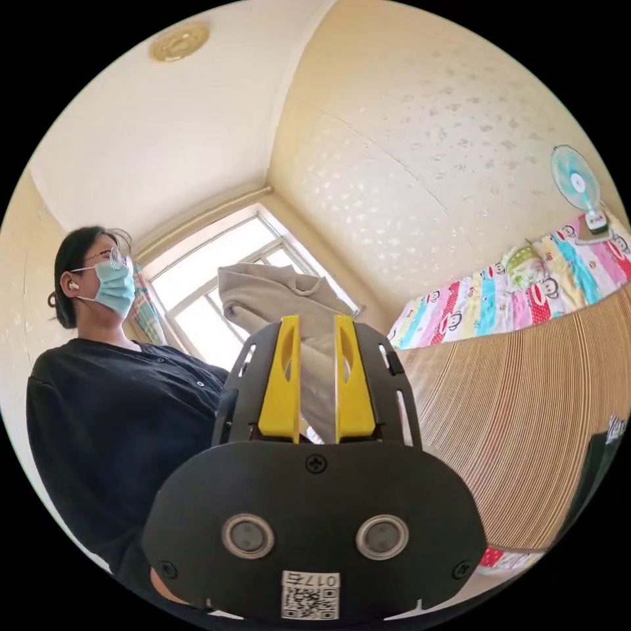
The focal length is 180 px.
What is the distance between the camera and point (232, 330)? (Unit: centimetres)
170.8 cm
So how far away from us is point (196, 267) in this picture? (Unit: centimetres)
173.4 cm
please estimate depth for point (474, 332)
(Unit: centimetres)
69.3 cm
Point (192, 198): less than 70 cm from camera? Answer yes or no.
no
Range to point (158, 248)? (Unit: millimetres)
1331 mm
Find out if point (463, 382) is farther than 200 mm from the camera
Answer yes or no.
yes
